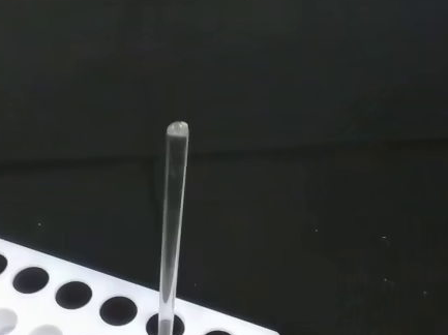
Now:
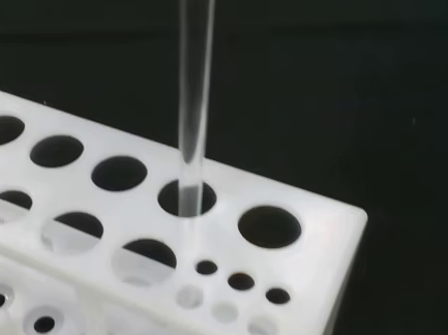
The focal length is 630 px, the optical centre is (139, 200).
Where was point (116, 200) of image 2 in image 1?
[118, 331]
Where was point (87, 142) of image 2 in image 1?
[94, 287]
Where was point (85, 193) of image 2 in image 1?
[97, 327]
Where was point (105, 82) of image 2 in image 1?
[85, 203]
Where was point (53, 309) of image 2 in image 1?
out of view
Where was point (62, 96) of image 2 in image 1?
[53, 217]
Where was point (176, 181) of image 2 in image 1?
[157, 315]
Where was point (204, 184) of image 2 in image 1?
[175, 317]
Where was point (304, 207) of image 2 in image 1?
[241, 332]
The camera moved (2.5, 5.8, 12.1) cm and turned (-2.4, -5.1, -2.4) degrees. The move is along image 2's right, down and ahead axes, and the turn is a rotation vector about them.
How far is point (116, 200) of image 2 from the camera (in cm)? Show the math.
In image 1: (118, 331)
Lens distortion: small
Corrected for the turn = (118, 331) rotated by (2.4, 5.1, 2.4) degrees = (169, 304)
Shift in y = 304 - 200 = 104 px
Pixels from centre = 304 - 200 = 104 px
Depth = (focal length * move down - pixels from centre * move ahead) / shift = (630 * 5.8 - 104 * 12.1) / 104 = (3654 - 1258.4) / 104 = 2395.6 / 104 = 23.0 cm
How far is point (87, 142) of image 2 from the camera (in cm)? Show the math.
In image 1: (94, 287)
Lens distortion: small
Corrected for the turn = (94, 287) rotated by (2.4, 5.1, 2.4) degrees = (147, 259)
Shift in y = 259 - 142 = 117 px
Pixels from centre = 259 - 200 = 59 px
Depth = (focal length * move down - pixels from centre * move ahead) / shift = (630 * 5.8 - 59 * 12.1) / 117 = (3654 - 713.9) / 117 = 2940.1 / 117 = 25.1 cm
